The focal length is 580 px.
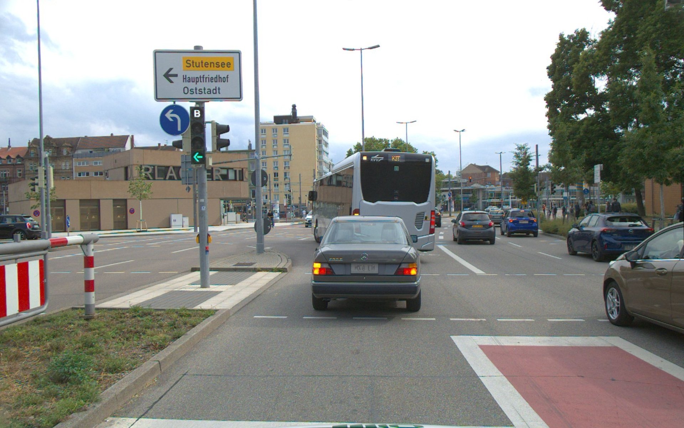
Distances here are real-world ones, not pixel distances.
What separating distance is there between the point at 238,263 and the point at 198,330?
29.6 feet

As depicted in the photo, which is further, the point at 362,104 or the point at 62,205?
the point at 62,205

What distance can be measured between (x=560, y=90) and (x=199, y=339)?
1876 inches

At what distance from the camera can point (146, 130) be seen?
1123cm

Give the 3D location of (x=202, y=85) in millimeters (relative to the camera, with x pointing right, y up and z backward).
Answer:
(-2871, 2357, -11343)

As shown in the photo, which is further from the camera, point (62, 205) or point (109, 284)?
point (62, 205)

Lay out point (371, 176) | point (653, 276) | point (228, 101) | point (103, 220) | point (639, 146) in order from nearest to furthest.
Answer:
point (653, 276)
point (228, 101)
point (371, 176)
point (639, 146)
point (103, 220)

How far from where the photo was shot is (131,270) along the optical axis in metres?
15.3

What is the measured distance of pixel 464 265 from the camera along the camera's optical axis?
53.7 feet

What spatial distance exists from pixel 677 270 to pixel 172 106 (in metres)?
9.18

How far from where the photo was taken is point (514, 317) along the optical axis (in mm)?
8543

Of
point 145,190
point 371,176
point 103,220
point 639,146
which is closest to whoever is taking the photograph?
point 371,176

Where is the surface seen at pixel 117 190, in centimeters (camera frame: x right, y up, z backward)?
(-2214, 187, -5527)

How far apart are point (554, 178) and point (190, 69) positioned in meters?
25.3

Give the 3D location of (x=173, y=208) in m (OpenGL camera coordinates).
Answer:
(-17.83, 0.23, -58.90)

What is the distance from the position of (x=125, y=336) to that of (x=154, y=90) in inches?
214

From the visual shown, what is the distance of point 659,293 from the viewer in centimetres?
678

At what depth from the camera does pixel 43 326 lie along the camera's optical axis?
7457mm

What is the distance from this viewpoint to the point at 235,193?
2507 inches

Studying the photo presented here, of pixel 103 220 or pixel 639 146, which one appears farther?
pixel 103 220

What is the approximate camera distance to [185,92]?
11308mm

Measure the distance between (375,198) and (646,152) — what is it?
9.65 meters

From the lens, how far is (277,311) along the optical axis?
9.02m
